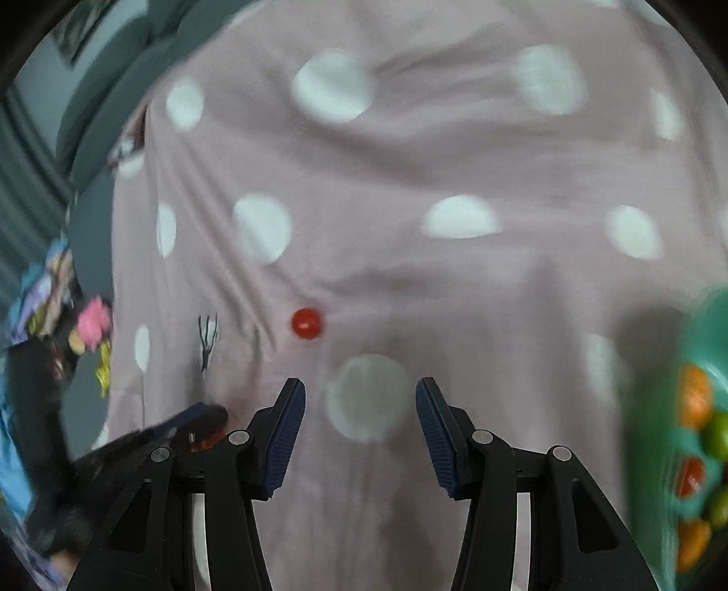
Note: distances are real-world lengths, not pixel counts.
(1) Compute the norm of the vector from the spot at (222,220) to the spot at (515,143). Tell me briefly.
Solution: Somewhere around 0.286m.
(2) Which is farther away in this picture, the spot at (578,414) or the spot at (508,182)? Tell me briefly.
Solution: That would be the spot at (508,182).
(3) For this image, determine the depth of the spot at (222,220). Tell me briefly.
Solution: That's 0.246m.
